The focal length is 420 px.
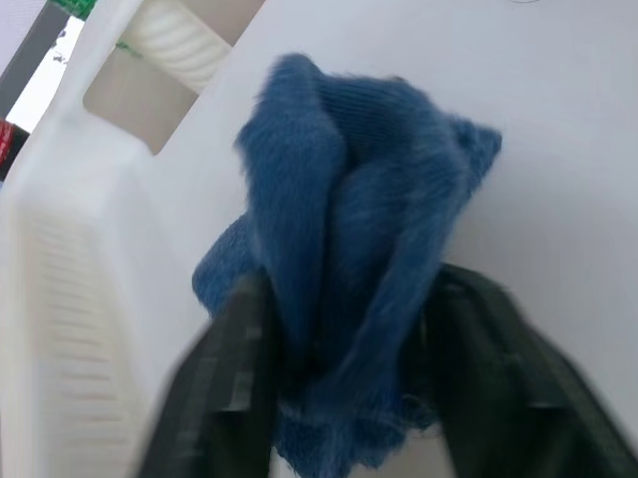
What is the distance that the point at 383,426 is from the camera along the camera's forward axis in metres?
0.085

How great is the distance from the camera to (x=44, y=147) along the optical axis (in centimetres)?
21.0

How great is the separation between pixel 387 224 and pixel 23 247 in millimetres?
195

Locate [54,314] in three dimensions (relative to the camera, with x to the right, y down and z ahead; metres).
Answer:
(-0.112, 0.032, 0.176)

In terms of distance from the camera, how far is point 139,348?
0.607ft

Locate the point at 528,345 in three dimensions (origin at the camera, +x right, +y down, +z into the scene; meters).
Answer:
(0.032, 0.016, 0.066)

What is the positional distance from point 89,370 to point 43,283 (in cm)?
5.0

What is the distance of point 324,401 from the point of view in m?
0.077

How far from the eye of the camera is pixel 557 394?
62 mm

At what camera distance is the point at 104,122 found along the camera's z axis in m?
0.233

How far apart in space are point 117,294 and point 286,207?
0.162 m

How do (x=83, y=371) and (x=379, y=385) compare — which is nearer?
(x=379, y=385)

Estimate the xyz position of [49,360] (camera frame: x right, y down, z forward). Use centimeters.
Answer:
(-10.2, 4.6, 15.7)

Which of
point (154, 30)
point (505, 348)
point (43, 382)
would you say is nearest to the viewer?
point (505, 348)

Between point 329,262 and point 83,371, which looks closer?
point 329,262

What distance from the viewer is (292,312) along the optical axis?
7.7 cm

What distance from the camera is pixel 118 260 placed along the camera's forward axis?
218 mm

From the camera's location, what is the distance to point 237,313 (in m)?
0.070

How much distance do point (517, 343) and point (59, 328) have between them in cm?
17.5

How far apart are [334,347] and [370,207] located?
0.086 ft

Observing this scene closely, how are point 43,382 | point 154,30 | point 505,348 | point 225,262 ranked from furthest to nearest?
point 154,30 > point 43,382 > point 225,262 > point 505,348

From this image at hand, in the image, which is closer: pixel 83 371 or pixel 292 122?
pixel 292 122

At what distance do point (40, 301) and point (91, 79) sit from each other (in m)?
0.111
